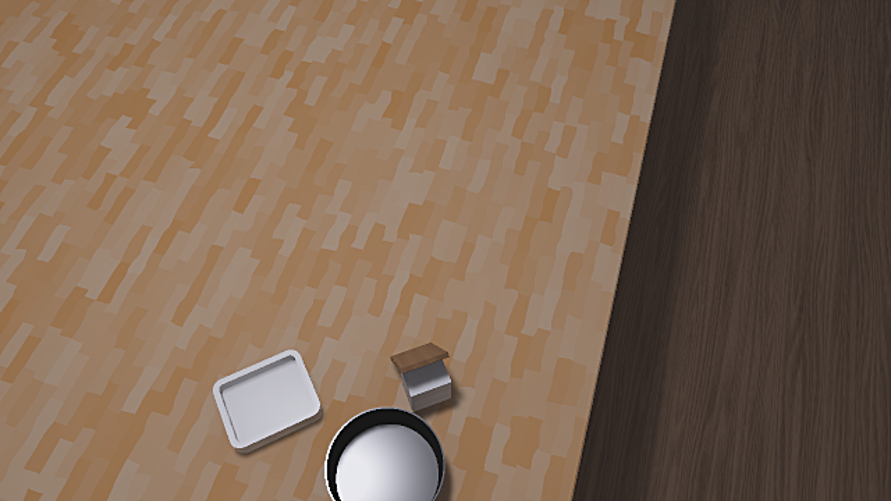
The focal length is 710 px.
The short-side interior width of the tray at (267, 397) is 6.3 cm.
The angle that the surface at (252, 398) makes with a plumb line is 90 degrees.
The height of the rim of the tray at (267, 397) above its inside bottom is 1.3 cm.
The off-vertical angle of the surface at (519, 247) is 90 degrees.
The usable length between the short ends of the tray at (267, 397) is 7.9 cm.
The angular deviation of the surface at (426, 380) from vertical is 89 degrees.
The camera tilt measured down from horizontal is 60 degrees.
